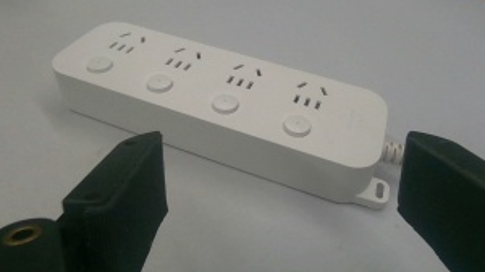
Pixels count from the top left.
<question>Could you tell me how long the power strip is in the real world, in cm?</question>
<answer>19.7 cm</answer>
